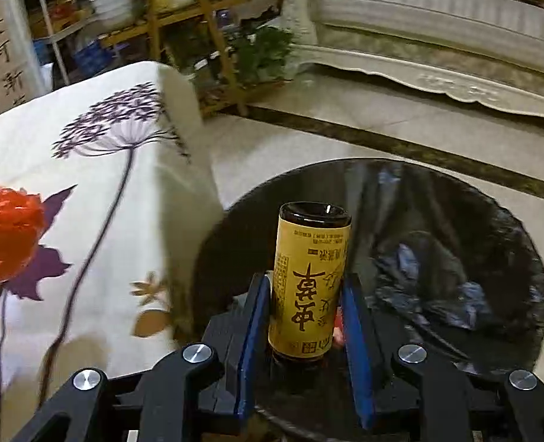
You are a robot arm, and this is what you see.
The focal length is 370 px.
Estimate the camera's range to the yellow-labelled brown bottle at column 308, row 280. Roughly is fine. ~0.11 m
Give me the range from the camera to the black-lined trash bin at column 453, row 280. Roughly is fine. ~0.31 m
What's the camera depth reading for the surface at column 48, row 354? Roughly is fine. ~0.16 m
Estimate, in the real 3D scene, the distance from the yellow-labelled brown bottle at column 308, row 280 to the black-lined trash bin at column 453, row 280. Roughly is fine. ~0.26 m
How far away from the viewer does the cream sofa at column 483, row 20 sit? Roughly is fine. ~1.00 m
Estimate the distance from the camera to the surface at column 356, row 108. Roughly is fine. ~1.41 m
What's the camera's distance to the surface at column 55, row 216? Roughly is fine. ~0.23 m
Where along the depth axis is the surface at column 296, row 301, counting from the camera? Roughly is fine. ~0.11 m
